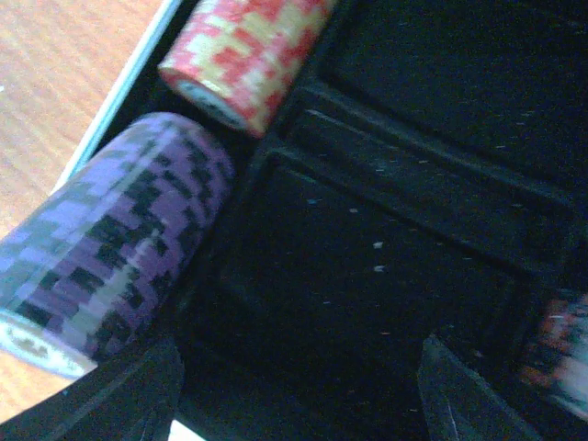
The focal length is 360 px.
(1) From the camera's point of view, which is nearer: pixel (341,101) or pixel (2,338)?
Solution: pixel (2,338)
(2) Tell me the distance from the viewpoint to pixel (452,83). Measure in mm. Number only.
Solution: 130
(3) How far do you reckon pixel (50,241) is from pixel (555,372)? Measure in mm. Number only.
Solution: 128
